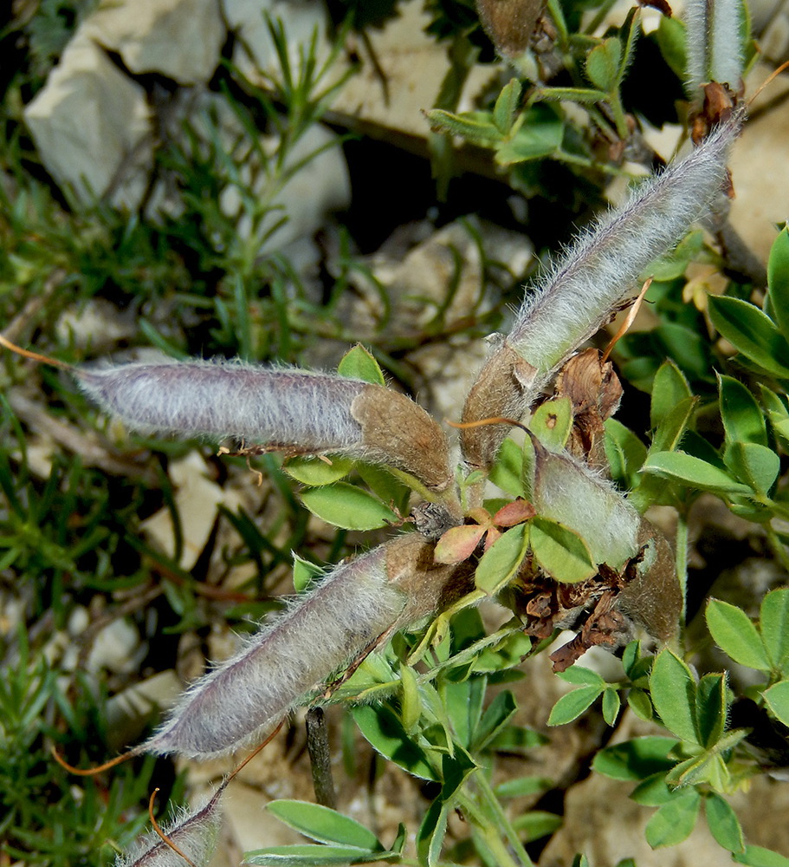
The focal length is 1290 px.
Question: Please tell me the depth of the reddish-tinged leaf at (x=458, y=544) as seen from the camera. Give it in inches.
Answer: Approx. 3.8 in

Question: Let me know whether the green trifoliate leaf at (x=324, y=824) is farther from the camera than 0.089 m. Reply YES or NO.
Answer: YES

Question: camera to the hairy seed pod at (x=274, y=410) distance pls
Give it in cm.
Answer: Approx. 9.4 cm

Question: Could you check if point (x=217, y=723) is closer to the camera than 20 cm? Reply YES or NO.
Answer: YES

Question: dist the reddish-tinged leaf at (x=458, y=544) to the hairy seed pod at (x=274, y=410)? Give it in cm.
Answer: Approx. 1.7 cm

